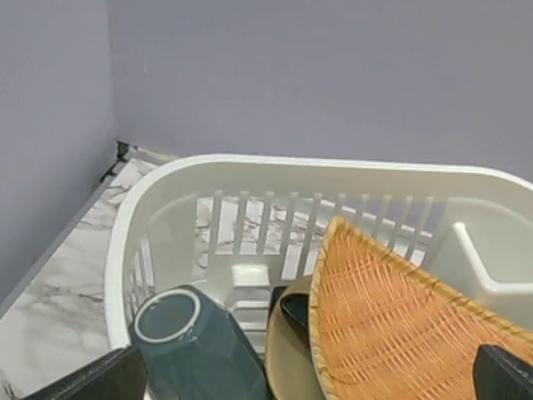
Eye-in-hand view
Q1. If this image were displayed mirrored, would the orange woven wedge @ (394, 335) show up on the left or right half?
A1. left

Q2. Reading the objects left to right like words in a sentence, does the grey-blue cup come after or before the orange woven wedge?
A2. before

